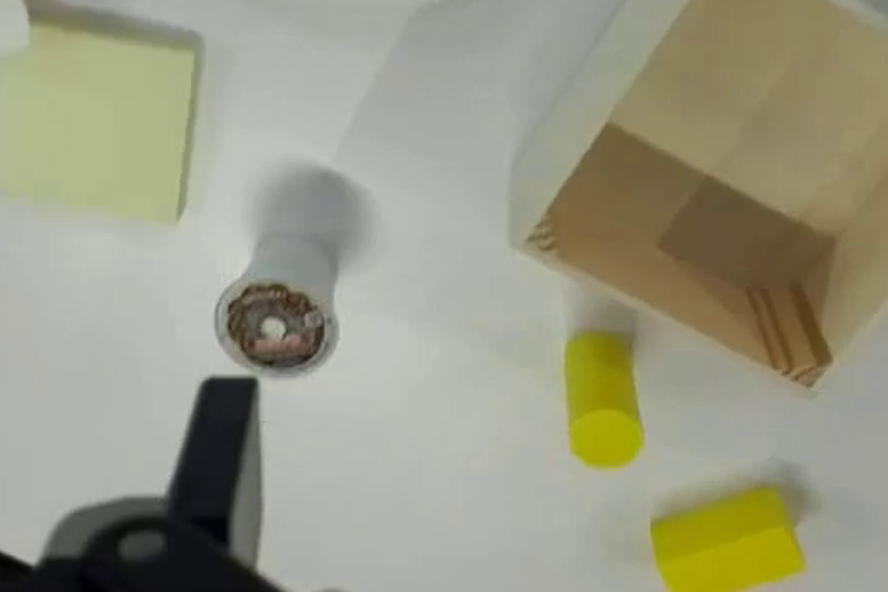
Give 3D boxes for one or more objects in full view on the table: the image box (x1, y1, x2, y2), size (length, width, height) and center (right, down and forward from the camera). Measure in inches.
- yellow cylinder: [565, 332, 643, 468], [1.0, 0.9, 2.6], [2.5, 1.5, 20.2] in

